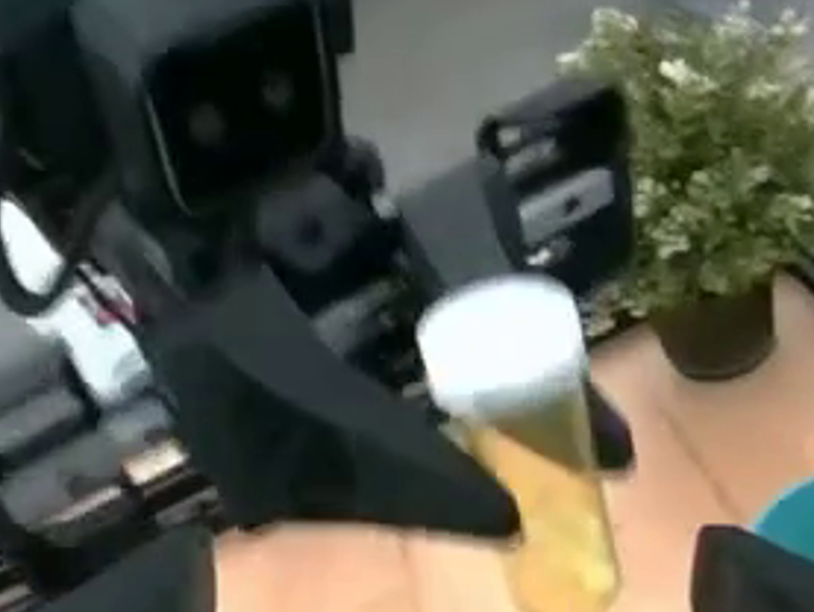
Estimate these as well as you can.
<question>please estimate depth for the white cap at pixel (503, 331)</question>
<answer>approx. 0.156 metres</answer>
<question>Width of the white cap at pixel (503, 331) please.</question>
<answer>approx. 0.026 metres</answer>
